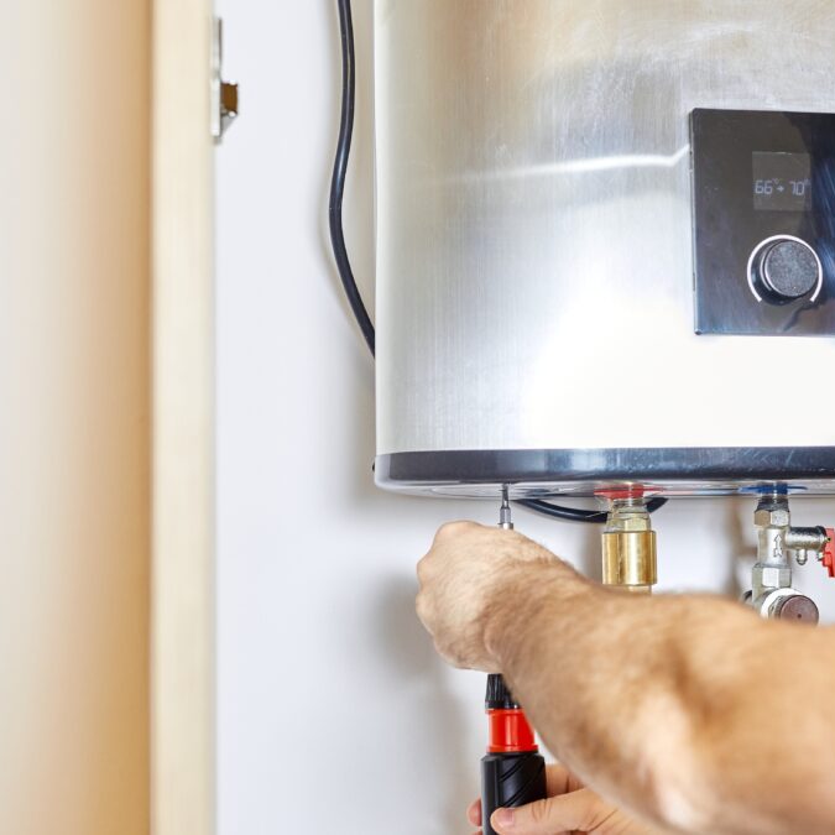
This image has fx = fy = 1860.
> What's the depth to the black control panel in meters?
1.134
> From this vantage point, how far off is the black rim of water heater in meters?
1.102
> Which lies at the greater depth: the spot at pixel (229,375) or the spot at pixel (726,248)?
spot at pixel (229,375)
